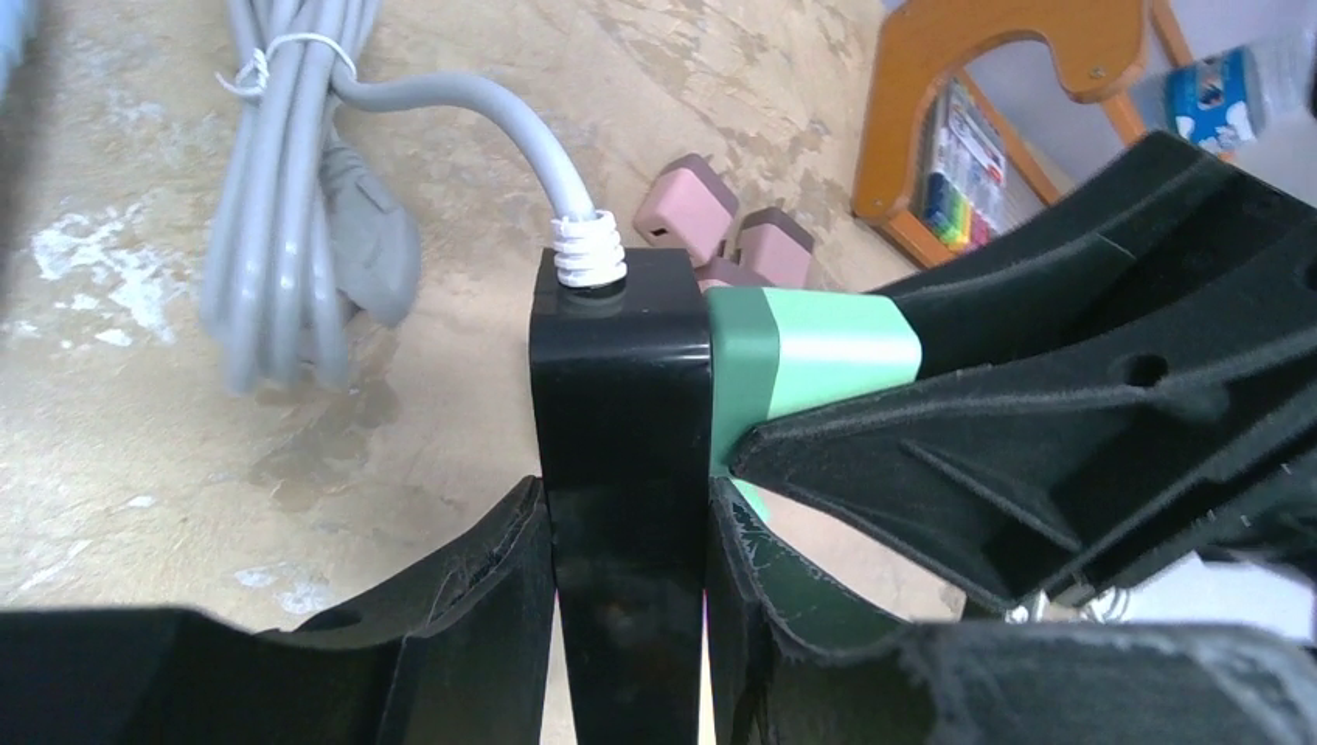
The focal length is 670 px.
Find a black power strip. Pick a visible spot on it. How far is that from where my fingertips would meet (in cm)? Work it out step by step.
Where the fingertips would meet: pixel (633, 492), depth ≈ 14.8 cm
Black power strip: pixel (622, 388), depth ≈ 11.2 cm
Forward = object depth - fingertip depth = 11.2 - 14.8 = -3.6 cm
Right of the fingertips ≈ 0.0 cm
Down from the fingertips ≈ -2.3 cm
Distance = √(forward² + right² + down²) = √((-3.6)² + 0.0² + (-2.3)²) = 4.3 cm
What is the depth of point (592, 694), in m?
0.140
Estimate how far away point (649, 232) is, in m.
0.344
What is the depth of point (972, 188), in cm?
52.3
